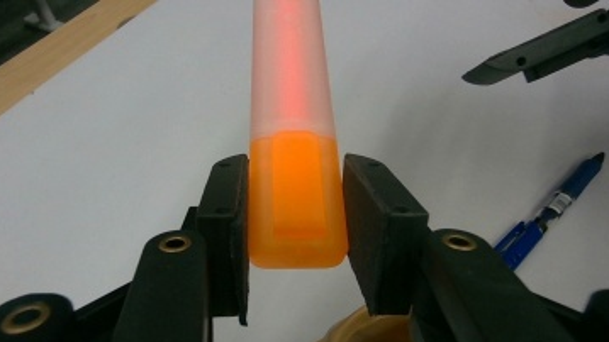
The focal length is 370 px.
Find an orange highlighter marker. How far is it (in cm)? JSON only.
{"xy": [297, 220], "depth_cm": 8.6}
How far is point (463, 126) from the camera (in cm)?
28.3
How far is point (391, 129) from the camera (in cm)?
28.4
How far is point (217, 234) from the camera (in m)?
0.076
